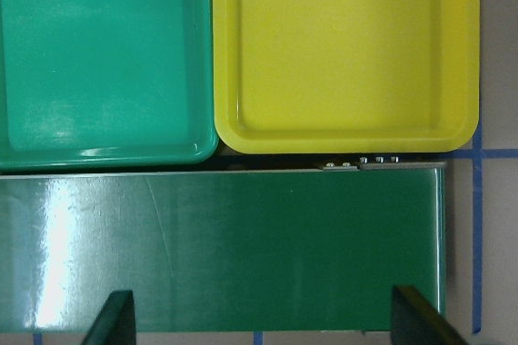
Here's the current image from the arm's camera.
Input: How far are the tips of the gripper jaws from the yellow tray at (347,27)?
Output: 360 millimetres
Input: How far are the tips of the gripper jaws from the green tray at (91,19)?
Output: 389 millimetres
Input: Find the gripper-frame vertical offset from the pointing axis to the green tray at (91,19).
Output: up 161 millimetres
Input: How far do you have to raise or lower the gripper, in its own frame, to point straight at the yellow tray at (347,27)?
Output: up 151 millimetres
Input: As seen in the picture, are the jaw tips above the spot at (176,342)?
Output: yes
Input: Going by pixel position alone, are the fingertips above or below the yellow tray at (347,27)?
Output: below
